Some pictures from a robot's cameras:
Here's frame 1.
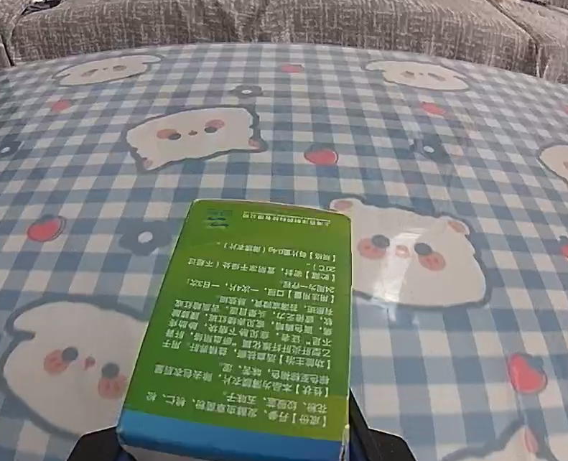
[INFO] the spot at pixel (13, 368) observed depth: 174 mm
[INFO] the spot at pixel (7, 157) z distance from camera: 308 mm
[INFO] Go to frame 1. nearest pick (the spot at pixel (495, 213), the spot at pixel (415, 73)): the spot at pixel (495, 213)
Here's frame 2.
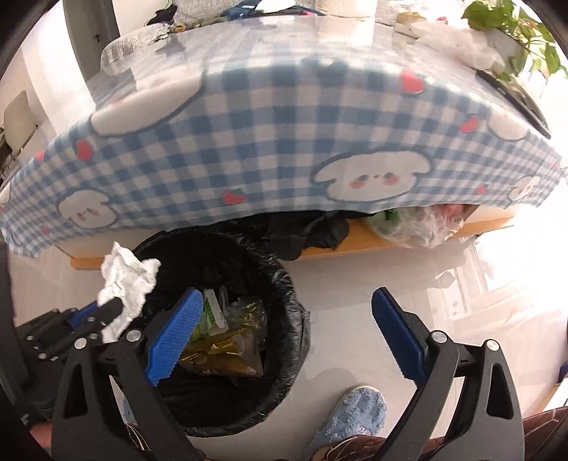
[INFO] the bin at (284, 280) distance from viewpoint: 239 mm
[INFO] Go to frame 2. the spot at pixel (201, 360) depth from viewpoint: 316 mm
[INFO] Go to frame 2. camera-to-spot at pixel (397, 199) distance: 228 mm
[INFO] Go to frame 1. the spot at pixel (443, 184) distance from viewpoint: 290 mm
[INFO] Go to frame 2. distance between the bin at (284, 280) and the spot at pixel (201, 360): 243 mm
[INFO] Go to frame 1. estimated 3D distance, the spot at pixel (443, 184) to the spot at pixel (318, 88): 158 mm
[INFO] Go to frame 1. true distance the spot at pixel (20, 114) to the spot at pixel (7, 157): 82 mm
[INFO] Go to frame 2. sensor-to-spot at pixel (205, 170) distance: 168 mm
